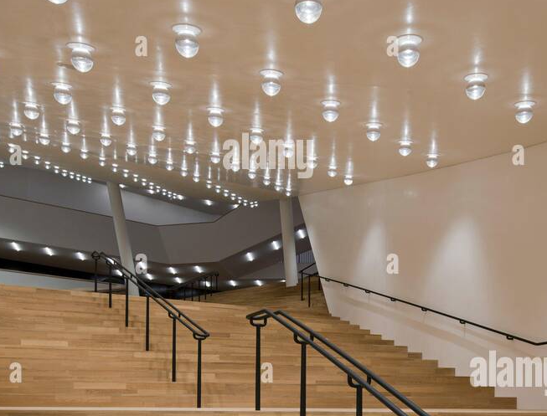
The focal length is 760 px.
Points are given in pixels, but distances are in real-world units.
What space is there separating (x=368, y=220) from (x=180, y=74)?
6.77 metres

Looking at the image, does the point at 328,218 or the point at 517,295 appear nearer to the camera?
the point at 517,295

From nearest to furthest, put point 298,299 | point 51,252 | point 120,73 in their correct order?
point 120,73 → point 298,299 → point 51,252

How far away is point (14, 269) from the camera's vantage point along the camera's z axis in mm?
21966

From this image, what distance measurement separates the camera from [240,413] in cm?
640

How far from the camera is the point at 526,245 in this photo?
31.9 feet

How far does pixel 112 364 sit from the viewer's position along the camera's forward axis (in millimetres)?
8457

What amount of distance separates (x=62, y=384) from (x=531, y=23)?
5.50 metres

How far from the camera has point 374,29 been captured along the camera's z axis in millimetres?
5974

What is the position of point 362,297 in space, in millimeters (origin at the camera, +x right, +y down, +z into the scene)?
(1605, 1618, 13785)

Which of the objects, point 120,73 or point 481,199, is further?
point 481,199

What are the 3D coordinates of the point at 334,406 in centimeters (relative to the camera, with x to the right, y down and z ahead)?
(64, 209, 806)

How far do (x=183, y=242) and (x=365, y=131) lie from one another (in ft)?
45.3

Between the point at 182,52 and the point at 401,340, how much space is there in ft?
25.0

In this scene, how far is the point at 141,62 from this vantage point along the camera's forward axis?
23.1 ft

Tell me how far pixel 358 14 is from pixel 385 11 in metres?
0.21

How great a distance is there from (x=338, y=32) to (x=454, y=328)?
630 centimetres

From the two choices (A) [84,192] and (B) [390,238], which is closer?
(B) [390,238]

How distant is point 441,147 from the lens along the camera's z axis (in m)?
10.1

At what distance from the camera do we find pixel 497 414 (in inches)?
288

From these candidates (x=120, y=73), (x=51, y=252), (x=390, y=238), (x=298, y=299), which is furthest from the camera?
(x=51, y=252)

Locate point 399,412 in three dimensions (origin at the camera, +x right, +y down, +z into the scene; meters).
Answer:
(0.72, 1.16, 4.36)

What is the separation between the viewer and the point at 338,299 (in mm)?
14692
